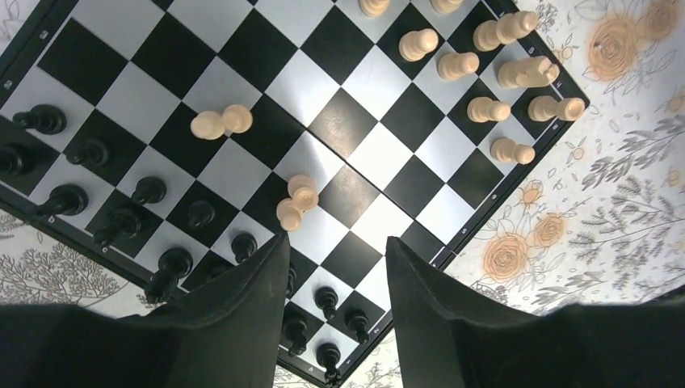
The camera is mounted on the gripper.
* **gripper opening for the small tan pawn @ column 419, row 40 (inches):** 0.6
* **the small tan pawn @ column 419, row 40 range from camera (inches):** 7.3
* **the board camera range (inches):** 7.2
